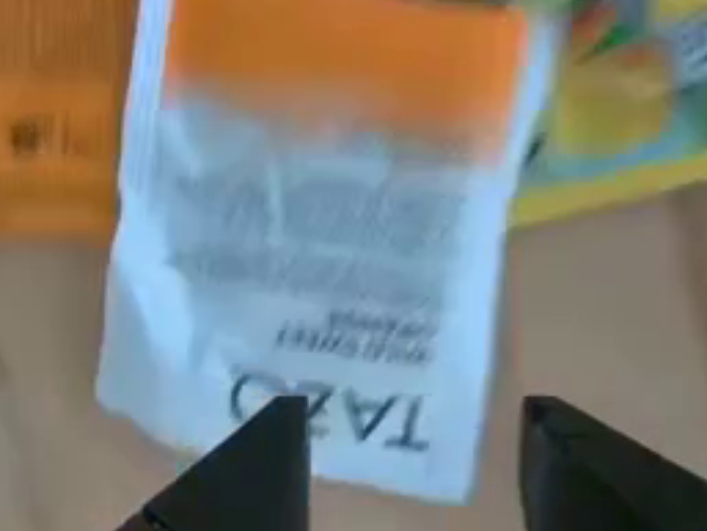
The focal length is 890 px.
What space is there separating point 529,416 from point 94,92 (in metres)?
0.09

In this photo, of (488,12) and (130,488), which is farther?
(130,488)

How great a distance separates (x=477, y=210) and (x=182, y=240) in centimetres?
4.7

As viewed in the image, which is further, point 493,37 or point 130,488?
point 130,488

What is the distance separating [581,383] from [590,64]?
53mm

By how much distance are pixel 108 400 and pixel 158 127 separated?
0.05 meters

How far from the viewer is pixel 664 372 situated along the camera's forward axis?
0.15 meters

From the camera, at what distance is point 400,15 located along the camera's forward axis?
0.446ft

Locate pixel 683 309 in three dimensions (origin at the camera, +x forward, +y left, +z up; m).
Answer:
(0.152, -0.056, -0.008)

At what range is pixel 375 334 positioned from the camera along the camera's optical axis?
14.4 cm

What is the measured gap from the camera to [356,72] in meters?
0.14

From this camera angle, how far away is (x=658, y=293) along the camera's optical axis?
5.96 inches

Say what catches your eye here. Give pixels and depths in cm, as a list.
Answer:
- white-and-orange sachet (312,224): 14.2 cm

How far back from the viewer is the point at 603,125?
0.479ft

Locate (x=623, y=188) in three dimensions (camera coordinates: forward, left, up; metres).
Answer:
(0.149, -0.044, 0.013)

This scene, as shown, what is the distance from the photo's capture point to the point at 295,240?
14.2 cm

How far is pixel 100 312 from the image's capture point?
15.4 cm
